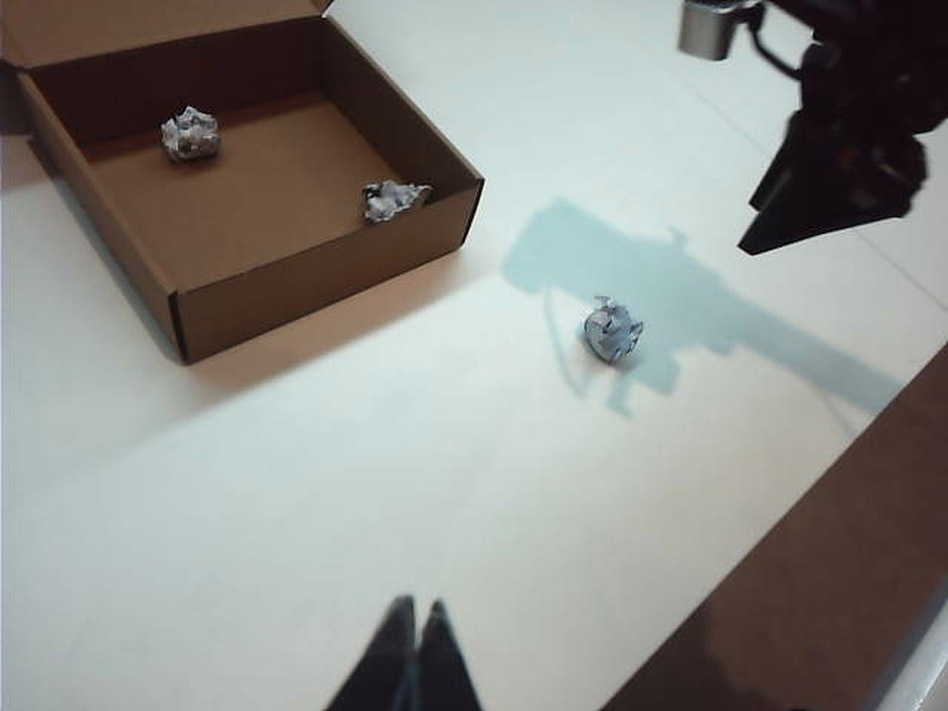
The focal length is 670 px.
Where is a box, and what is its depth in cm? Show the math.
Position in the image: (245, 178)
Opposite edges: (95, 231), (348, 32)
Span in the image = sqrt((348 - 95)^2 + (231 - 32)^2) = 322 px
Physical span: about 22.5 cm
Distance from the camera = focal length * physical span / span in the image = 670 * 22.5 / 322 = 46.8 cm
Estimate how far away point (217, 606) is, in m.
0.321
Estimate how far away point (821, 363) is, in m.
0.512
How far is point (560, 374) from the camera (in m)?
0.446
